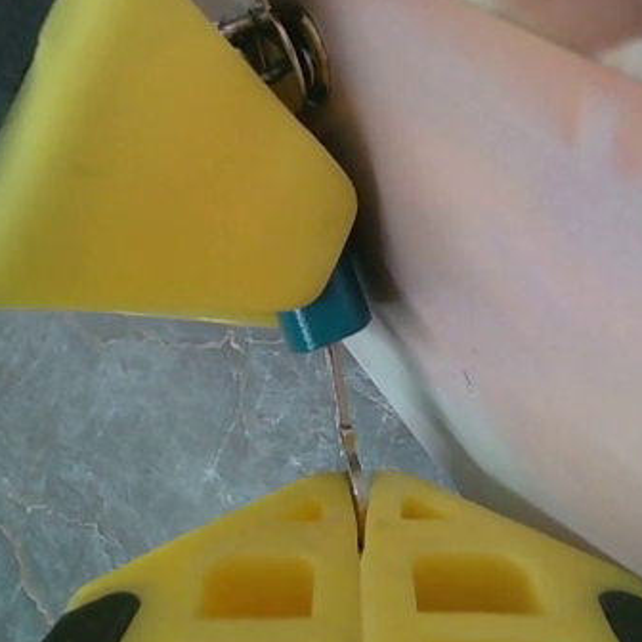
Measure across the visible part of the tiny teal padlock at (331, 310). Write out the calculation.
Actual span ≈ 1.1 cm
Edge pixels: (292, 350), (359, 283)
Apparent span = √((359 − 292)² + (350 − 283)²) = 95 px
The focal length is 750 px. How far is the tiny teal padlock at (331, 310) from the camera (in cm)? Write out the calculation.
Distance = focal length × actual span ÷ apparent span = 750 × 1.1 ÷ 95 = 8.7 cm
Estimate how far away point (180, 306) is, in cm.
7.2
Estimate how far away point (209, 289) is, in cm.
7.3
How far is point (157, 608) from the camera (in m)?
0.06
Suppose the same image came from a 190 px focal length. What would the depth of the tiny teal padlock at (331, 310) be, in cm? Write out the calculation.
Distance = focal length × actual span ÷ apparent span = 190 × 1.1 ÷ 95 = 2.2 cm
